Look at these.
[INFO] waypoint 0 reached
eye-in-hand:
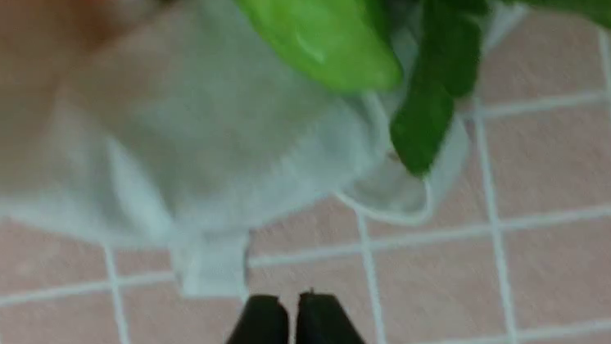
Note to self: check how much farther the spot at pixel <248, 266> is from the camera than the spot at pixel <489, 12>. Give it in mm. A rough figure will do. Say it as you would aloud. fifty millimetres
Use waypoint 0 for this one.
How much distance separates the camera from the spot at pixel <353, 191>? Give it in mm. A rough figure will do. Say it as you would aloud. two hundred sixty-one millimetres
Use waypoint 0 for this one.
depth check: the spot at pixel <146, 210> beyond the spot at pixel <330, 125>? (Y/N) N
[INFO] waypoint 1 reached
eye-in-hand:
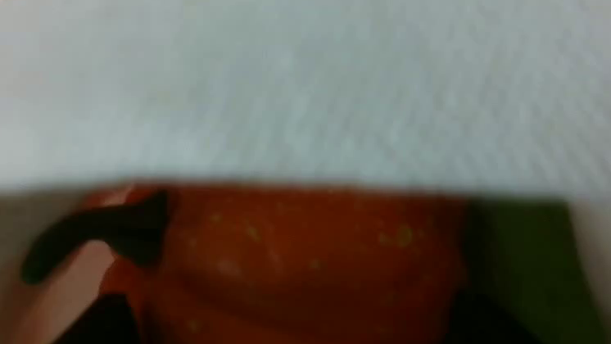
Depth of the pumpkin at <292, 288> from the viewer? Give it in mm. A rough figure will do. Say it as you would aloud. one hundred five millimetres
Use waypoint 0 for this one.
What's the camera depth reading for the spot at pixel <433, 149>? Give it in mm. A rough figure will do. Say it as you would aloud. two hundred twenty-seven millimetres
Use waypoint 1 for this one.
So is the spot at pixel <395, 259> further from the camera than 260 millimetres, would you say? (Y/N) N
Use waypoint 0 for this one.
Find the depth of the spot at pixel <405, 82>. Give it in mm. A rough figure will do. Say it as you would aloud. two hundred twenty-three millimetres
